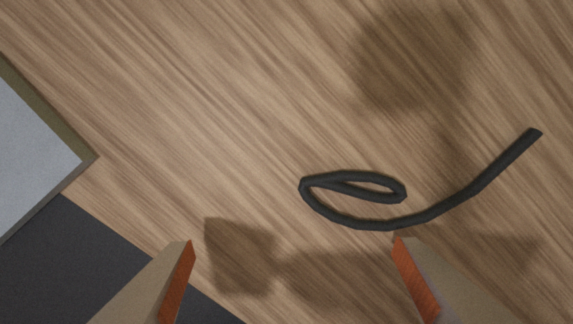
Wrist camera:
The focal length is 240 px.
How far does the hand need to go straight ahead to be even with the spot at x=4, y=146 in centimetres? 3.1 centimeters
Where is the spot at x=413, y=232 left-right relative to the gripper fingers, and how far in centimetres? right: 6.6 centimeters
How far do I need to slide sideways to line up with the spot at x=564, y=177 in centimetres? right: 13.8 centimeters
how far left right up down to get on the spot at x=4, y=146
Measure in centimetres. left: 14.5 centimeters, then up: 4.3 centimeters
How far past the fingertips, in the pointing direction, is the spot at x=564, y=177 in centimetres? 1.6 centimeters
